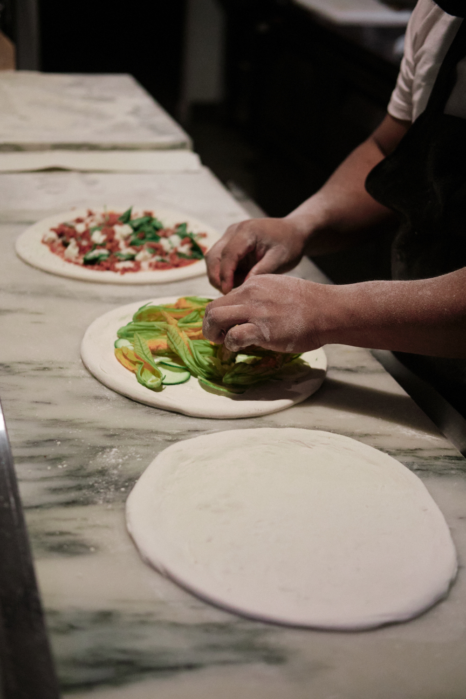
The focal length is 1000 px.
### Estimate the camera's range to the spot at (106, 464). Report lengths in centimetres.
It's 96.4 centimetres away.

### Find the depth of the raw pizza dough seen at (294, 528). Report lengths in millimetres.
Looks like 900 millimetres.

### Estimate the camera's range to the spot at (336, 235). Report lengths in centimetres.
130.1 centimetres.

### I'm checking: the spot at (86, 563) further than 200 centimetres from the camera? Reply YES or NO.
NO.

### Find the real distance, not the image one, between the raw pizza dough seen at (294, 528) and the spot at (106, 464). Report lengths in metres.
Best guess: 0.195 metres.

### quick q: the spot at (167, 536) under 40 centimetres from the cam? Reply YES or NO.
NO.

